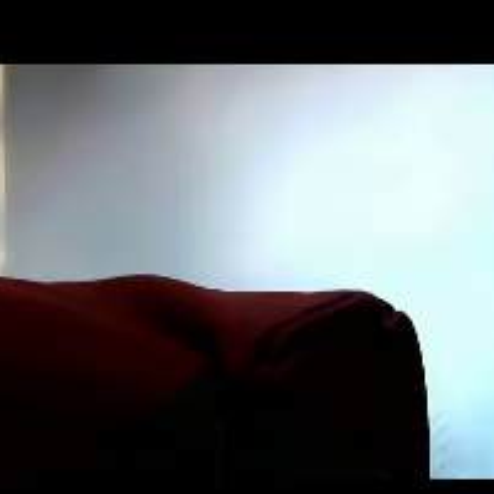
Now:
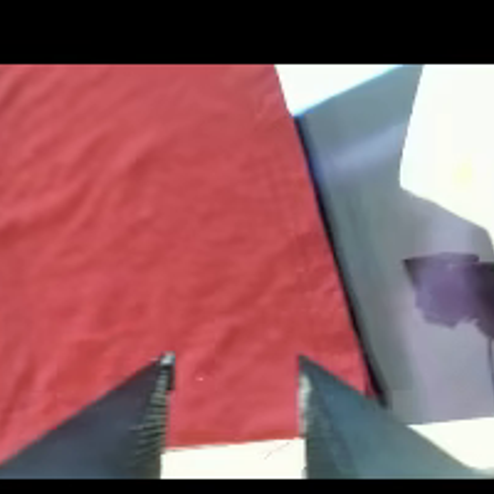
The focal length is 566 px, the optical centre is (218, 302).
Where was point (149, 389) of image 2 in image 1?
on the gripper
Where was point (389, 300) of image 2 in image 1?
out of view
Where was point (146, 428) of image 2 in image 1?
on the gripper
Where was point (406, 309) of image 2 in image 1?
out of view
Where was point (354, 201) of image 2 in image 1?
out of view
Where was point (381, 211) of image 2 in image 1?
out of view
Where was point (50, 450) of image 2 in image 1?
on the gripper
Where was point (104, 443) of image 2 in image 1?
on the gripper
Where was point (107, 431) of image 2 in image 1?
on the gripper
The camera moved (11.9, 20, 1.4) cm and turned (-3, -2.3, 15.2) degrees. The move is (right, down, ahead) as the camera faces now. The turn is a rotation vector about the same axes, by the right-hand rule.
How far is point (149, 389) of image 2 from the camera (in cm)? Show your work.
Match in image 1: it moves with the camera, so can't triangulate
Estimated depth ≈ 13.8 cm
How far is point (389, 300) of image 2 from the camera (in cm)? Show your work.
Match in image 1: out of view, so can't triangulate
Estimated depth ≈ 28.1 cm
